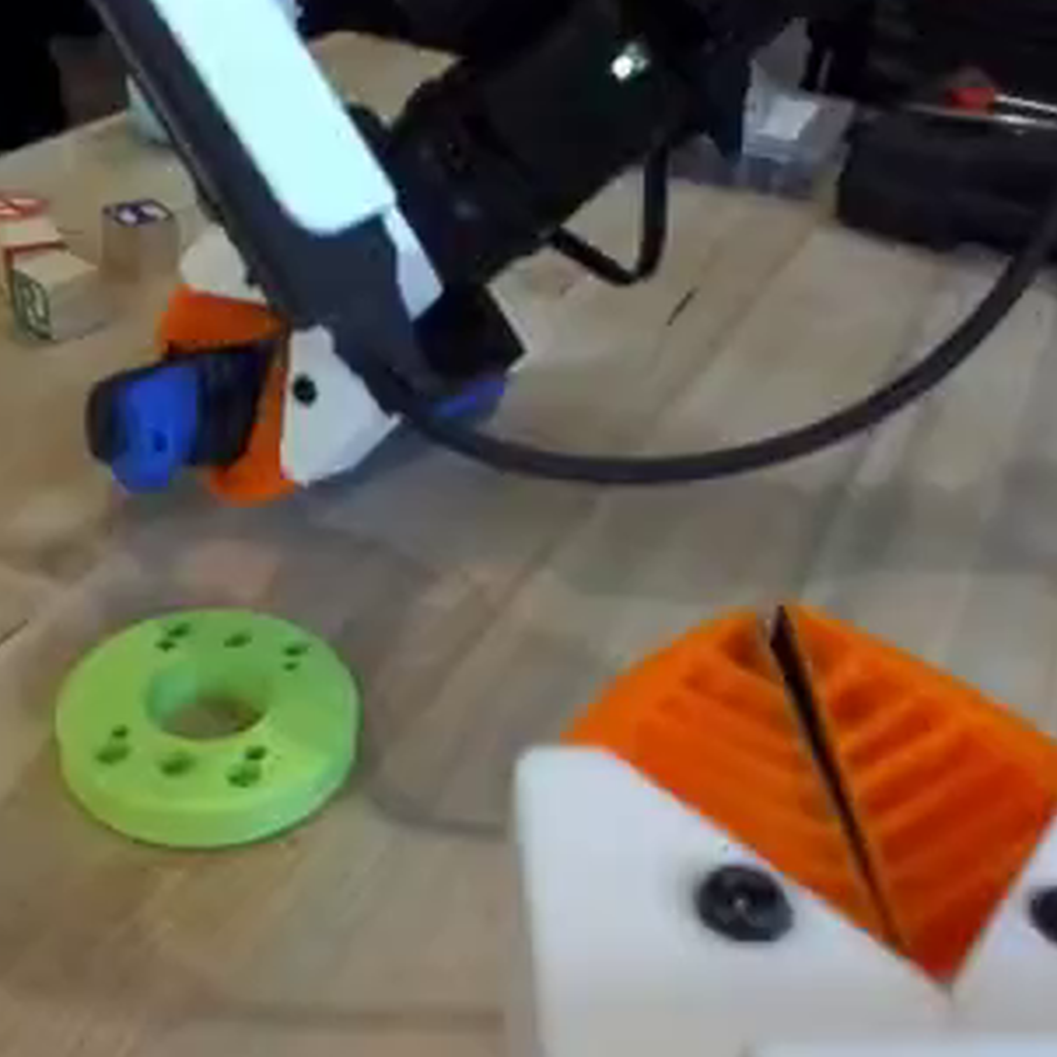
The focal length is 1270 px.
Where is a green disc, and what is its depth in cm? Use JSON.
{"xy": [208, 705], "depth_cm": 40.0}
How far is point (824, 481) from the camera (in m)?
0.547
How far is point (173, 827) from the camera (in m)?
0.352
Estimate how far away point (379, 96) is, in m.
0.923
